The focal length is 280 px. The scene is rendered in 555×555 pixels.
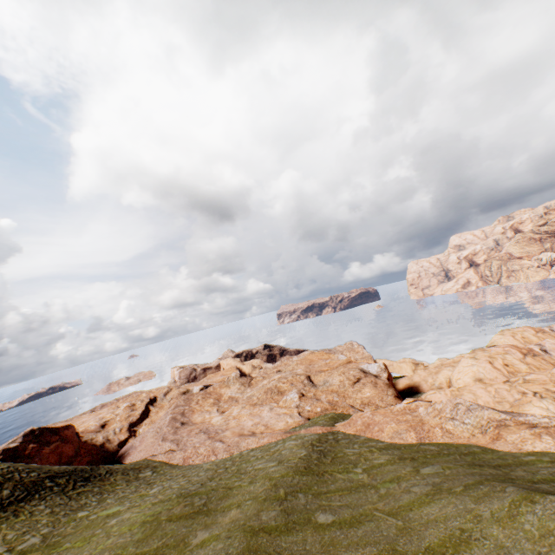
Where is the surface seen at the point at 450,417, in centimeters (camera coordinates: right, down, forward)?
(1364, 1104, 2188)

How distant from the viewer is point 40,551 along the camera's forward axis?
615 inches

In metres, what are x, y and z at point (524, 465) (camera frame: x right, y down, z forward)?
(12.57, 9.57, 14.14)

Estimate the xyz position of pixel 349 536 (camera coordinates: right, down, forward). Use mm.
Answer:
(2824, 10217, 10953)

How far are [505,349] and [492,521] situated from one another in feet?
109

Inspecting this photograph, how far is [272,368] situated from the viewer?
224ft

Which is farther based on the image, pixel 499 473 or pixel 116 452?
pixel 116 452

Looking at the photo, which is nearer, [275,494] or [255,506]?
[255,506]

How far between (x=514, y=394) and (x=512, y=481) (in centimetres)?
1758

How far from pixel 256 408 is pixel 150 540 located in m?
28.2

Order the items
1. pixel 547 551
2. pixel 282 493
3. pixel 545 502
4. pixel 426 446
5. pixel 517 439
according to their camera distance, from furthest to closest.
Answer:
pixel 426 446, pixel 517 439, pixel 282 493, pixel 545 502, pixel 547 551

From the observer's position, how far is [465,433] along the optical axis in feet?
67.0

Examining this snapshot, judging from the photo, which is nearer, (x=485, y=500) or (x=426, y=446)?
(x=485, y=500)

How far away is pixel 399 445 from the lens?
20984mm

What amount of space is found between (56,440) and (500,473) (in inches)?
1949

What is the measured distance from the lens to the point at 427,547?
30.0 feet

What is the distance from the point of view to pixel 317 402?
38375 millimetres

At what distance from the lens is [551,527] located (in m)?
7.54

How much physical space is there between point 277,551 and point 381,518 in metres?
4.49

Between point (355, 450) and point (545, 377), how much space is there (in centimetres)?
1919

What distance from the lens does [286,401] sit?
131ft

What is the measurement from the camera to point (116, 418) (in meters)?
58.3

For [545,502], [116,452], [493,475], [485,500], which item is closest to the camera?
[545,502]
